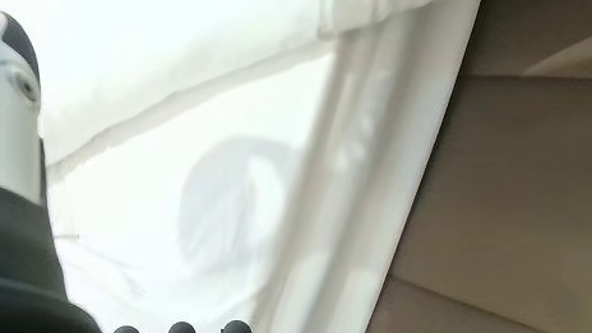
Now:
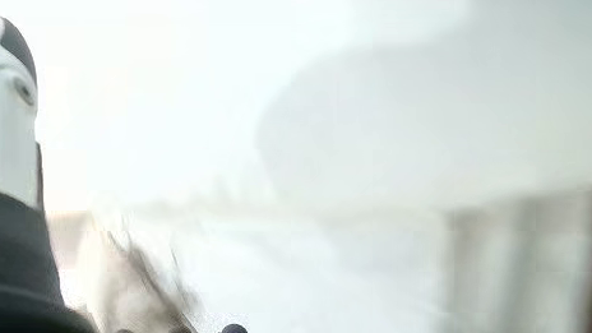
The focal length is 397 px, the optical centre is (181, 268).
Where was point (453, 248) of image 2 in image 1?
[255, 318]
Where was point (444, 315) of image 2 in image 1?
out of view
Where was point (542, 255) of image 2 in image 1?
out of view
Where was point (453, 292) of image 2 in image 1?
out of view
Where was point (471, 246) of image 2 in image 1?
[269, 321]
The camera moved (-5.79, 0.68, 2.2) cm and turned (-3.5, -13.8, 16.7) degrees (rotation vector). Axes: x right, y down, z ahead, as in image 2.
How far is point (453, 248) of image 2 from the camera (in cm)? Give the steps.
Same point in image 1: (255, 318)
Lens distortion: too large to triangulate
Estimated depth ≈ 34.9 cm
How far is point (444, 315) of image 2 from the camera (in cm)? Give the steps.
Same point in image 1: out of view, so can't triangulate
Estimated depth ≈ 36.4 cm
